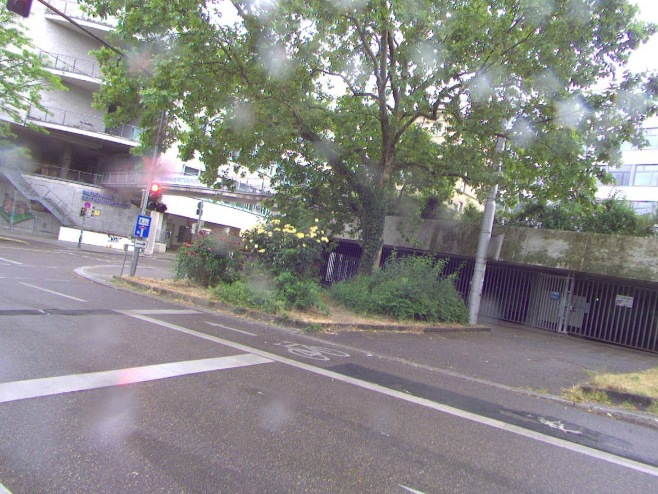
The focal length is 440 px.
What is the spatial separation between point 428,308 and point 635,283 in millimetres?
10080

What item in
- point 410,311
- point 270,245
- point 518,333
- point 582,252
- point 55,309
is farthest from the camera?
point 582,252

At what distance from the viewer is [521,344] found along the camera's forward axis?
12640 mm

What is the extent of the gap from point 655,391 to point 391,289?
24.9 feet

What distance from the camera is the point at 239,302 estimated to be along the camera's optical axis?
11.0m

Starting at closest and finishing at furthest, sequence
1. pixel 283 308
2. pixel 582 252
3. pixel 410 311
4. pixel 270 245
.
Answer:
pixel 283 308 → pixel 270 245 → pixel 410 311 → pixel 582 252

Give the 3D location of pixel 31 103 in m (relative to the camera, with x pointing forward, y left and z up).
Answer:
(33.51, 20.56, 9.55)

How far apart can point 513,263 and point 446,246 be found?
341 centimetres

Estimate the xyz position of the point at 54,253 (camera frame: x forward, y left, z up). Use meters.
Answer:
(25.28, 14.58, -0.40)

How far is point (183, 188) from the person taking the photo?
31665 millimetres

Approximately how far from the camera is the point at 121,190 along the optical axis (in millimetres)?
39560

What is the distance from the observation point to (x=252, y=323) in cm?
972

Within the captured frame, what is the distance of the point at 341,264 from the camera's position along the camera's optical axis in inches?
1386

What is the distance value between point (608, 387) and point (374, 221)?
1035 cm

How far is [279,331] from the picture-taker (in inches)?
359

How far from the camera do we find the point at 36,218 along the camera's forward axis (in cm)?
3979

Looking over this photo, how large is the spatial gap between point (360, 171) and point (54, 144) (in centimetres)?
3774

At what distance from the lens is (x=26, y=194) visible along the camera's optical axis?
3864 centimetres

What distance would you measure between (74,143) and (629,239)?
43512 millimetres

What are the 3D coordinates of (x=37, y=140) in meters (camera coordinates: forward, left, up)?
(45.12, 27.30, 9.58)

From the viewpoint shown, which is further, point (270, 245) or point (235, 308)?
point (270, 245)

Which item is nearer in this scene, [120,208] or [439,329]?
[439,329]
